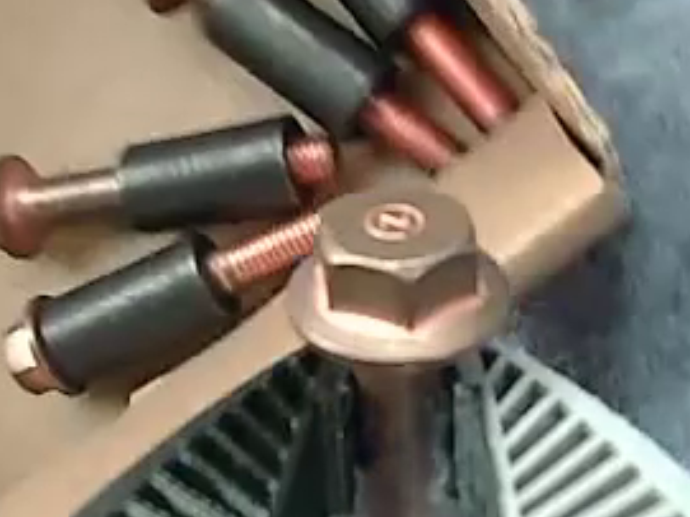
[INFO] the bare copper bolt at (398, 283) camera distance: 115mm
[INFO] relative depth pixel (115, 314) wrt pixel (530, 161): 43mm
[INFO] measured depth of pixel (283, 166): 214mm
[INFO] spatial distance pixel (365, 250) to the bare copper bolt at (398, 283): 5mm
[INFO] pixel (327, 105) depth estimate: 213mm
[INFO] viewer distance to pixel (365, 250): 117mm
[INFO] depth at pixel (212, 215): 222mm
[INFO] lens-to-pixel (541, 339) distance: 216mm
